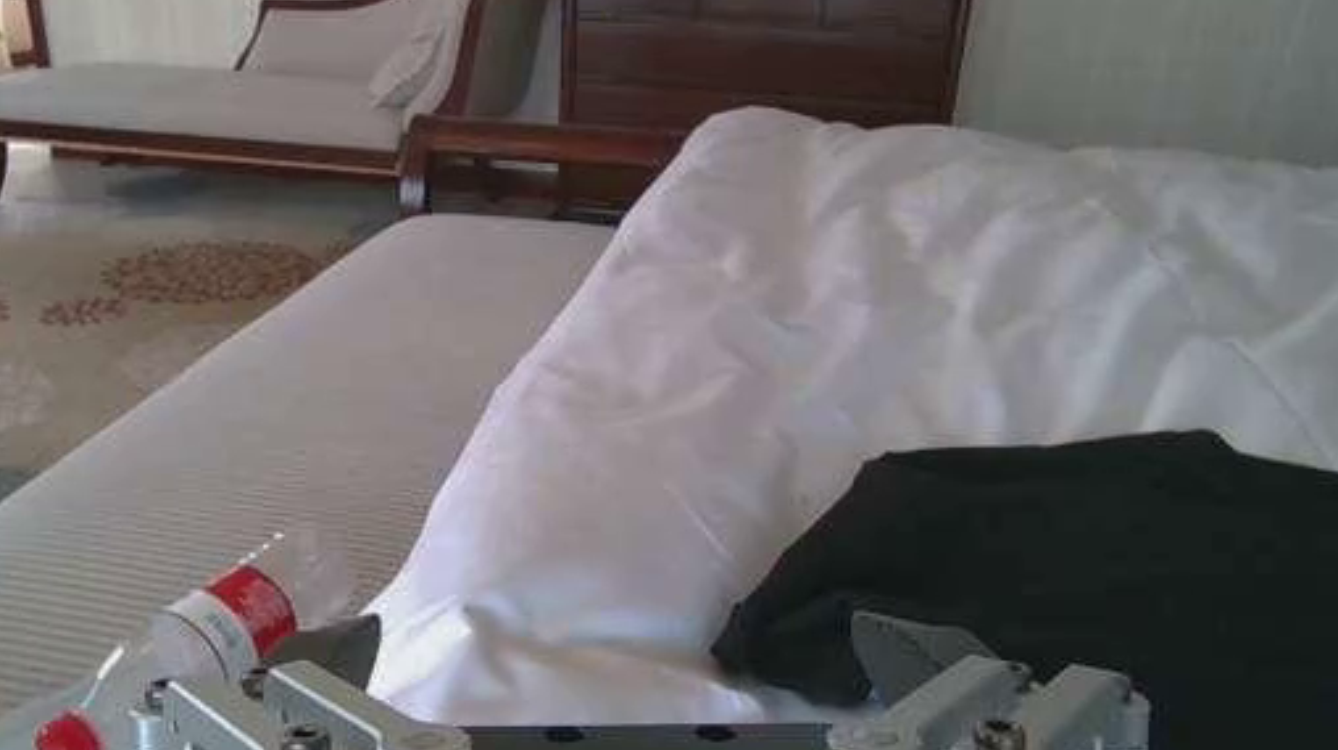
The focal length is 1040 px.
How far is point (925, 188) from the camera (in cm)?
118.6
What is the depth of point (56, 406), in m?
2.053
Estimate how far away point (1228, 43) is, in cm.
316.4
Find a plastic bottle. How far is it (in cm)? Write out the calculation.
Pixel: (227, 627)
Opposite edges: (34, 747), (338, 557)
Apparent size = √((338 − 34)² + (747 − 557)²) = 358 px
Physical size ≈ 20.8 cm
Distance = focal length × physical size / apparent size = 1040 × 20.8 / 358 = 60.4 cm
